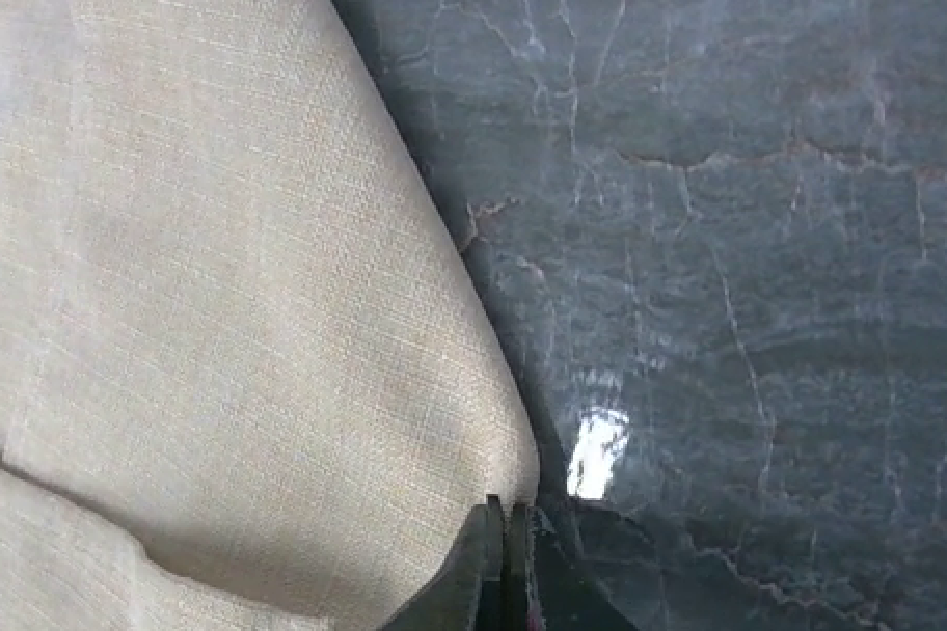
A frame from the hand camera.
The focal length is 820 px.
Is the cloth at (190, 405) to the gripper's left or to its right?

left

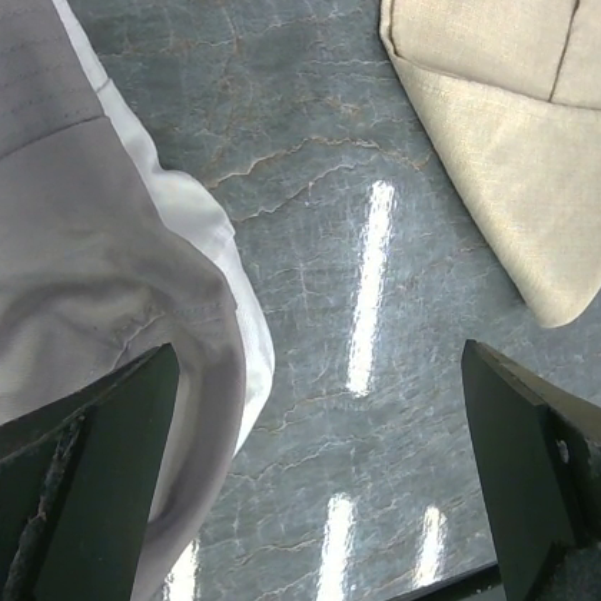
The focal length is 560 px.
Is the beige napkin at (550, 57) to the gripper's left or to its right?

right

